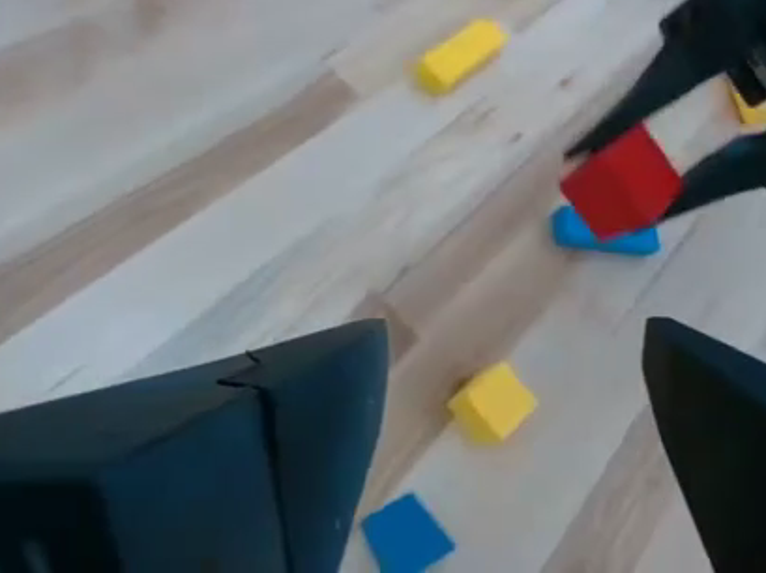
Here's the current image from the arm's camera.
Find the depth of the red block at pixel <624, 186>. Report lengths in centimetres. That's 21.6 centimetres.
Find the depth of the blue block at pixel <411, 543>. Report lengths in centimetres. That's 29.1 centimetres.
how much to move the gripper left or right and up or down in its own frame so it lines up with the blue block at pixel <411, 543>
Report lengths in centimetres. It's 3.5 centimetres to the left and 18.0 centimetres down.
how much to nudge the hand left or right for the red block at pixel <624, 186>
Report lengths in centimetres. 4.8 centimetres to the right or so.
